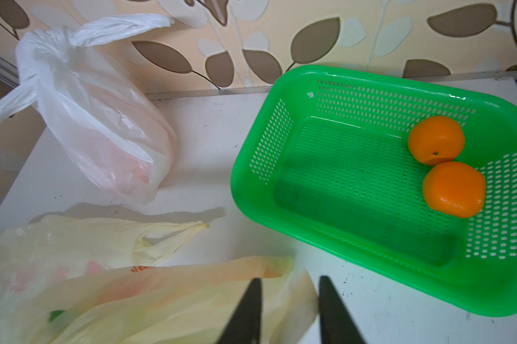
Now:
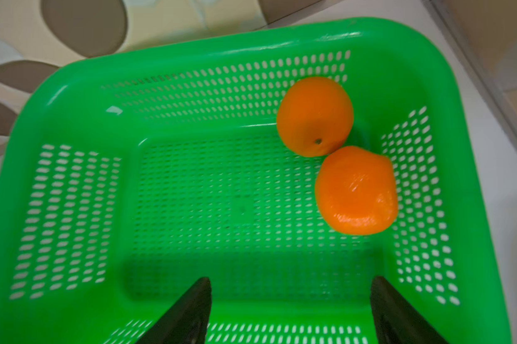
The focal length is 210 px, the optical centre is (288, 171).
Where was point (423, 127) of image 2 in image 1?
[513, 163]
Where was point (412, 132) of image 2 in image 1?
[503, 166]
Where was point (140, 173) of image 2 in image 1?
[299, 135]
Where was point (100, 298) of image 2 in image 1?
[264, 193]
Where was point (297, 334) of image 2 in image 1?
[387, 259]
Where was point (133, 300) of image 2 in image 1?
[277, 205]
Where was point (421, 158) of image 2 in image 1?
[507, 180]
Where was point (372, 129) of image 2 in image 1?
[468, 163]
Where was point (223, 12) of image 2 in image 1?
[382, 62]
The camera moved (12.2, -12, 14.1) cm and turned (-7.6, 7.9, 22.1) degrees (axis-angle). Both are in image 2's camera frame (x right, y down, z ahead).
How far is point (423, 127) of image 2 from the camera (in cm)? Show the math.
Match in image 1: (513, 163)
Lens distortion: small
With the camera's turn undone = (513, 163) rotated by (7.6, -7.9, -22.1) degrees = (444, 66)
Parallax in y = 66 - 127 = -61 px
Pixels from centre = 66 - 171 = -105 px
Depth = (focal length * move down - pixels from centre * move ahead) / parallax = (210 * (-12) - (-105) * 14.1) / (-61) = (-2520 - (-1480.5)) / (-61) = -1039.5 / (-61) = 17.0 cm
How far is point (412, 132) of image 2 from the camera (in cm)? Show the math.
Match in image 1: (503, 166)
Lens distortion: small
With the camera's turn undone = (503, 166) rotated by (7.6, -7.9, -22.1) degrees = (437, 71)
Parallax in y = 71 - 132 = -61 px
Pixels from centre = 71 - 171 = -100 px
Depth = (focal length * move down - pixels from centre * move ahead) / parallax = (210 * (-12) - (-100) * 14.1) / (-61) = (-2520 - (-1410)) / (-61) = -1110 / (-61) = 18.2 cm
